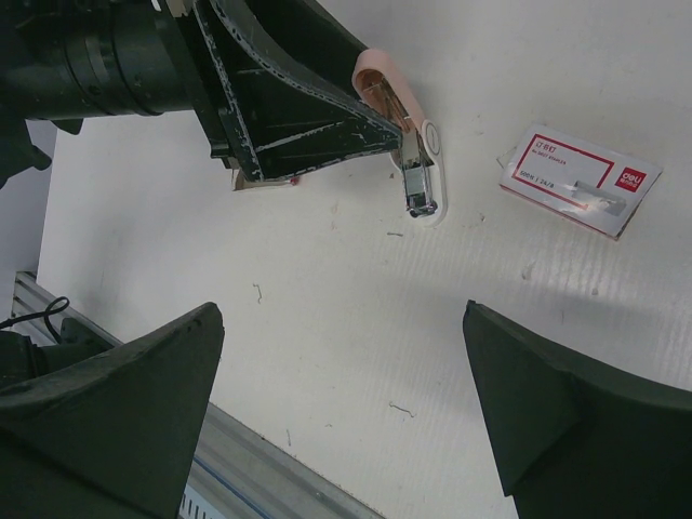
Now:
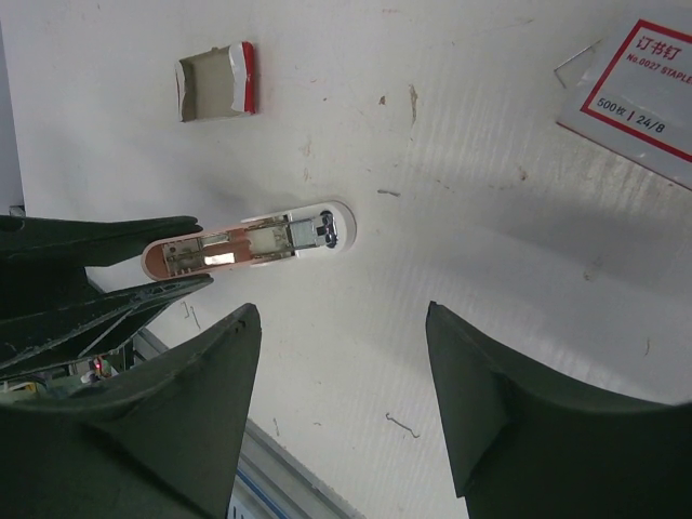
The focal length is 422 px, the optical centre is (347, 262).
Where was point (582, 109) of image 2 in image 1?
[512, 176]
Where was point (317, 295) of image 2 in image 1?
[335, 314]
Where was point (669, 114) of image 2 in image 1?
[555, 178]
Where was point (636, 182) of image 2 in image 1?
[545, 218]
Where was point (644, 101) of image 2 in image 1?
[543, 172]
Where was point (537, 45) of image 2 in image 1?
[486, 145]
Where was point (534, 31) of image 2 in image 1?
[484, 138]
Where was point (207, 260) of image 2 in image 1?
moved
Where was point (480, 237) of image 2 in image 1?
[457, 258]
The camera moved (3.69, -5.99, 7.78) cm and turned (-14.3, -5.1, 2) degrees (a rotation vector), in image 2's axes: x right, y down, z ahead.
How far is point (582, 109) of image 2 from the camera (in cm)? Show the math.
Match in image 1: (512, 176)
Lens distortion: small
Corrected for the turn = (512, 176) rotated by (14.3, 5.1, -2) degrees = (570, 44)
Parallax in y = 44 - 109 = -65 px
Pixels from centre = 44 - 262 = -218 px
Depth = (focal length * move down - pixels from centre * move ahead) / parallax = (422 * (-5.99) - (-218) * 7.78) / (-65) = (-2527.78 - (-1696.04)) / (-65) = -831.74 / (-65) = 12.8 cm
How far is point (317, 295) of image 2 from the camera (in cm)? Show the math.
Match in image 1: (335, 314)
Lens distortion: small
Corrected for the turn = (335, 314) rotated by (14.3, 5.1, -2) degrees = (373, 208)
Parallax in y = 208 - 295 = -87 px
Pixels from centre = 208 - 262 = -54 px
Depth = (focal length * move down - pixels from centre * move ahead) / parallax = (422 * (-5.99) - (-54) * 7.78) / (-87) = (-2527.78 - (-420.12)) / (-87) = -2107.66 / (-87) = 24.2 cm
